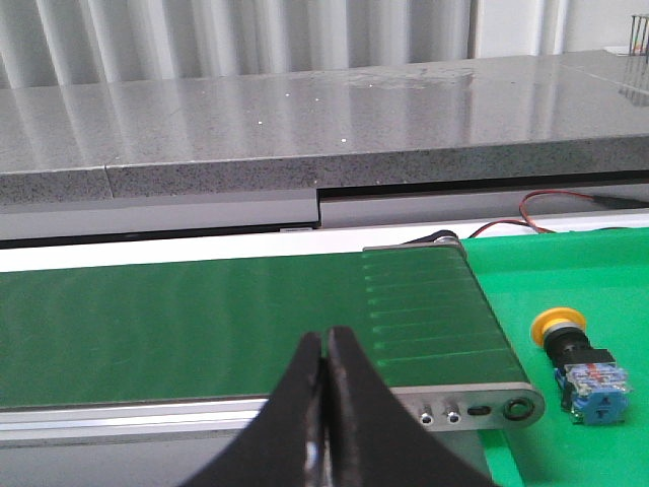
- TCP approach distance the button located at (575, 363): 17.7 cm
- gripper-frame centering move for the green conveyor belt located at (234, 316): left: 6.1 cm; down: 9.6 cm
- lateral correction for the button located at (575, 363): right
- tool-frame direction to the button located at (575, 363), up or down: down
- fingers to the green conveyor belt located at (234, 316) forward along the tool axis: 19.0 cm
